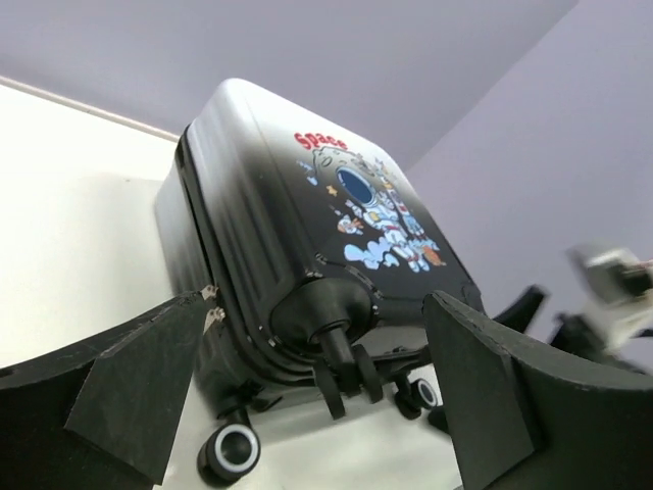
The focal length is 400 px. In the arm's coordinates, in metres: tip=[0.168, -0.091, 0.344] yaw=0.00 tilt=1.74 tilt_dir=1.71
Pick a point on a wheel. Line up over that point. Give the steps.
Wheel: at (324, 382)
Spot straight below the gripper: below the picture
Offset right in the picture ~ 0.120 m
Offset up in the picture ~ 0.092 m
Picture right, in the arm's axes = (cos(yaw), sin(yaw)) = (cos(0.00), sin(0.00)) = (1.000, 0.000)
Picture up, in the arm's axes = (-sin(yaw), cos(yaw)) = (0.000, 1.000)
Move = offset right * picture right + offset up * picture up = 0.120 * (1.000, 0.000) + 0.092 * (0.000, 1.000) = (0.120, 0.092) m
Goal = tip + move = (0.168, -0.091) + (0.120, 0.092) = (0.288, 0.001) m
Length of the move = sqrt(0.120**2 + 0.092**2) = 0.151 m
Lined up before the move (within 0.02 m)? 0.151 >= 0.02, so no
